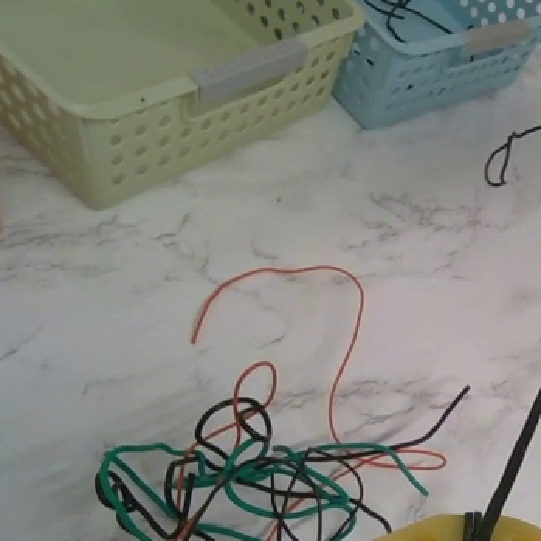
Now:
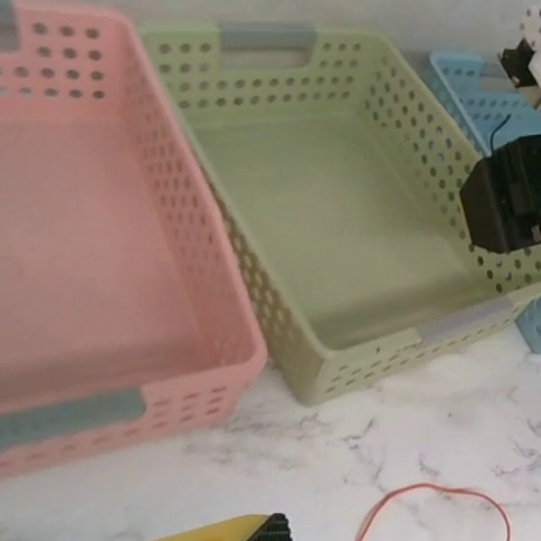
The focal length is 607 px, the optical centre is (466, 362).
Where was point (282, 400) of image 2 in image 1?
[69, 209]
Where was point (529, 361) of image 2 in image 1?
[360, 138]
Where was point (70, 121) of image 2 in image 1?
out of view
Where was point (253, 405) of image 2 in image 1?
[31, 217]
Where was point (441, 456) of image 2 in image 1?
[276, 240]
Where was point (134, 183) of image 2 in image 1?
out of view
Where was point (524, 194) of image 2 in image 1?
out of view
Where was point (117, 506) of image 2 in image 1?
out of view
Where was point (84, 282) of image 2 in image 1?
out of view
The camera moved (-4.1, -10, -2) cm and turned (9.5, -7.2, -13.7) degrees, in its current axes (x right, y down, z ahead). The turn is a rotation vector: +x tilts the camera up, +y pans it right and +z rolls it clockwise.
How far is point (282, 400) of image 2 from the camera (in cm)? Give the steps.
Same point in image 1: (69, 209)
Lens distortion: too large to triangulate
Estimated depth ≈ 40.3 cm
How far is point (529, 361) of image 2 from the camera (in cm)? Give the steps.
Same point in image 1: (360, 138)
Lens distortion: small
With the camera's turn undone = (360, 138) rotated by (-9.5, 7.2, 13.7) degrees = (481, 239)
Shift in y = 239 - 361 = -122 px
Pixels from centre = 239 - 362 = -123 px
Depth = (focal length * move down - pixels from centre * move ahead) / shift = (607 * (-10) - (-123) * (-2)) / (-122) = (-6070 - 246) / (-122) = -6316 / (-122) = 51.8 cm
